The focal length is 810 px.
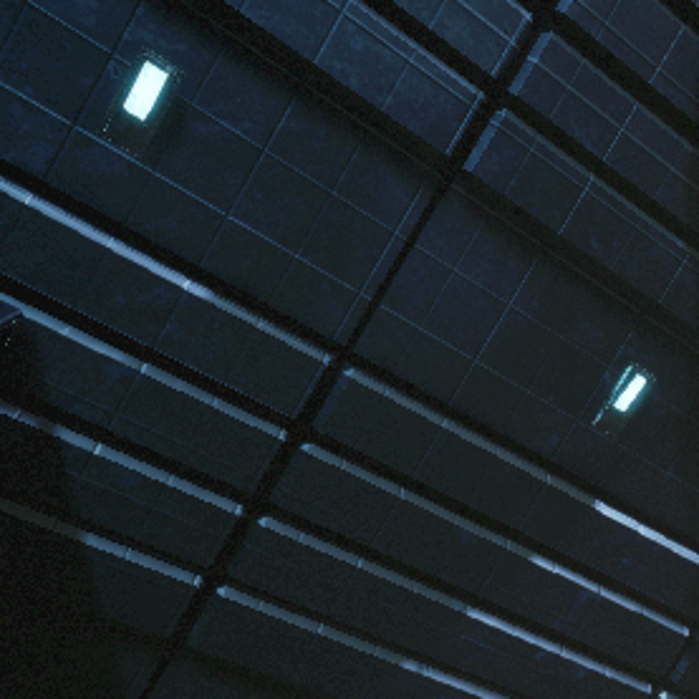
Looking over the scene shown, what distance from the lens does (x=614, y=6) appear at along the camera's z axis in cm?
840

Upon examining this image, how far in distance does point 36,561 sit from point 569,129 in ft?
23.3

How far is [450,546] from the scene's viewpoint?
9.34m

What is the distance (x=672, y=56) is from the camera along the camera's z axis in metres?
8.54

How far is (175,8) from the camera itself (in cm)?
830

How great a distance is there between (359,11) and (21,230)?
3.75 meters

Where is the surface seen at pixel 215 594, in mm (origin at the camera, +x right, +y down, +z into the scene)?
(-1405, 2740, 9226)

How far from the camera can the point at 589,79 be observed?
8520 mm

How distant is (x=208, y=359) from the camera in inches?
342

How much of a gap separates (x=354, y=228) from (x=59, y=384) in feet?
10.7

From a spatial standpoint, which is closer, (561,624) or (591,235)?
(591,235)

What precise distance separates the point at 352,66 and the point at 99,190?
268 cm

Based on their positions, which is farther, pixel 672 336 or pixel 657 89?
pixel 672 336

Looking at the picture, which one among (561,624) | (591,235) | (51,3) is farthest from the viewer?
(561,624)

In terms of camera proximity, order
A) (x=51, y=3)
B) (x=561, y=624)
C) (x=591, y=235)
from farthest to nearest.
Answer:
(x=561, y=624) → (x=591, y=235) → (x=51, y=3)

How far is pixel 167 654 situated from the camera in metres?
9.69

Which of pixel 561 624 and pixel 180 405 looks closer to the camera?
pixel 180 405

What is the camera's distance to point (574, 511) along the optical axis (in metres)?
9.42

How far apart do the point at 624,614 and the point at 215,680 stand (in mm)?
5068

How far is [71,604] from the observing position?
903 centimetres

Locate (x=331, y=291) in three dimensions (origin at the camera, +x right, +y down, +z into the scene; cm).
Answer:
(-11, -58, 889)

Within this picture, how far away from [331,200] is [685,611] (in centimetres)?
687

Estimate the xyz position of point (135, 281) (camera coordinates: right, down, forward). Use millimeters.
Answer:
(-1957, -608, 8498)
